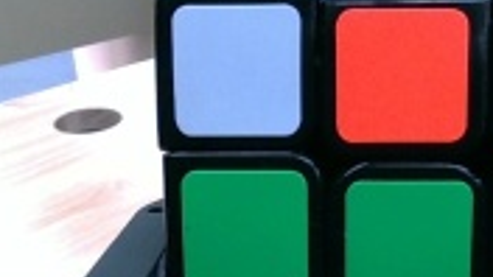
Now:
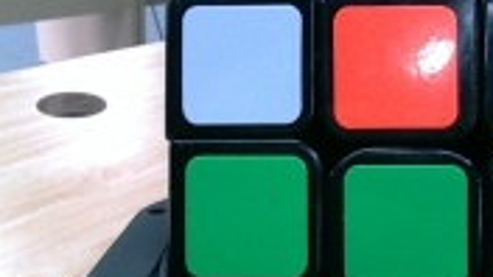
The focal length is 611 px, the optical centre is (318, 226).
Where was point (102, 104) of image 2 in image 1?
[117, 118]
